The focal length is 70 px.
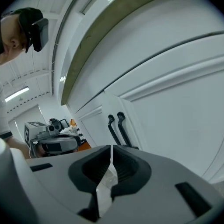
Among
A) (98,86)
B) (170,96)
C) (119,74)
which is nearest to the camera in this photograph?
(170,96)

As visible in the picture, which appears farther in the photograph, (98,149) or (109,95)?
(109,95)

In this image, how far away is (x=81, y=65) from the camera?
0.141 metres

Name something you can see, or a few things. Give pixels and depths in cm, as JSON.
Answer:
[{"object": "handles", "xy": [122, 127], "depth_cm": 14.9}]

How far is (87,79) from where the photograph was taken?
6.36 inches

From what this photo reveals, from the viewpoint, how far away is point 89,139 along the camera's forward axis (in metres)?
0.353

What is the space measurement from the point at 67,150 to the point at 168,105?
0.208 meters

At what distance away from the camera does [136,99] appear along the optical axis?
0.112 meters

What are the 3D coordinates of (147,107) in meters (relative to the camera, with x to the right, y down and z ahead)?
(0.062, -0.009, 0.106)

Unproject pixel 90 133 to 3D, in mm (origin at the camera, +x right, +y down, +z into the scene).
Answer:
(-106, 110, 311)

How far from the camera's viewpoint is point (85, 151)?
0.082 meters

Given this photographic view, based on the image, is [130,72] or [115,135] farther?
[115,135]

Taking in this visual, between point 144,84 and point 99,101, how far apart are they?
4.57 inches

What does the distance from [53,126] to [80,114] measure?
125 mm

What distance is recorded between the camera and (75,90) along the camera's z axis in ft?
0.715

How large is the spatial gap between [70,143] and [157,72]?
0.644ft

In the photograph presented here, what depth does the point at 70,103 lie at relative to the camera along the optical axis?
1.005 ft

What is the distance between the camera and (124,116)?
139 millimetres
